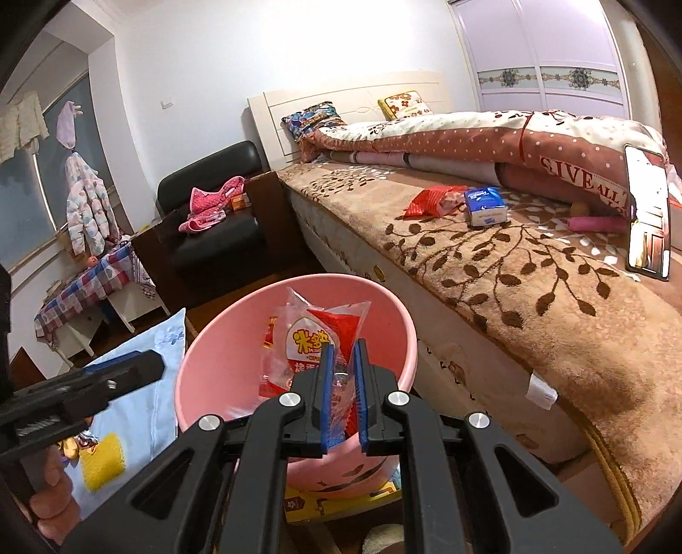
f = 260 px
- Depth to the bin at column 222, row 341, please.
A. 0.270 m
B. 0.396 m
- A. 0.270 m
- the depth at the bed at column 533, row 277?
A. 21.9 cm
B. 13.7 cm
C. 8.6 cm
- A. 21.9 cm
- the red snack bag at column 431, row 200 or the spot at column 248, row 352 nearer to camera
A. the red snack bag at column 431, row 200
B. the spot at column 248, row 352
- B. the spot at column 248, row 352
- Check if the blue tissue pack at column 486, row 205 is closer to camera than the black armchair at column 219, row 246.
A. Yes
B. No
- A. Yes
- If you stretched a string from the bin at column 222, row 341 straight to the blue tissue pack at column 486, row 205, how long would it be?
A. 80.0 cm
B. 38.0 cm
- B. 38.0 cm
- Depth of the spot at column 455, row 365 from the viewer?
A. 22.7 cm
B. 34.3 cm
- B. 34.3 cm
